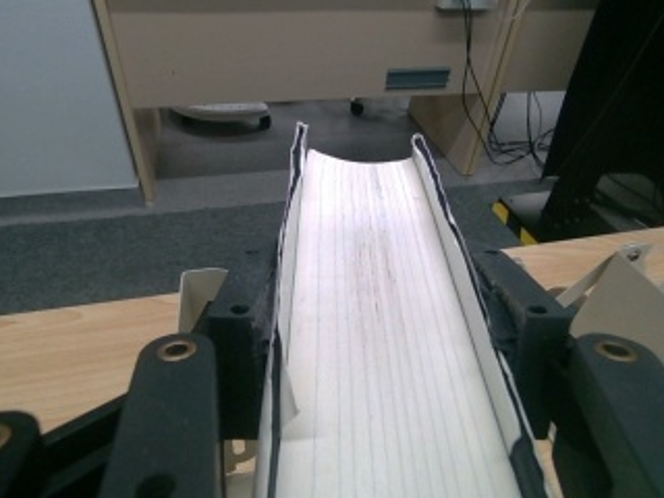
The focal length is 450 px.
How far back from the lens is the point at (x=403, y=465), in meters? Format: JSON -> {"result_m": 0.07}
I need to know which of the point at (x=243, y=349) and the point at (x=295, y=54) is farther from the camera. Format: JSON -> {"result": "point at (x=295, y=54)"}
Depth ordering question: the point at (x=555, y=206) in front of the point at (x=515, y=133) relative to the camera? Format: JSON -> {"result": true}
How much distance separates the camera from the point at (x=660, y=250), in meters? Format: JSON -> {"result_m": 0.48}
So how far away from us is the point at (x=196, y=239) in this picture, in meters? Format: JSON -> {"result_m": 1.40}
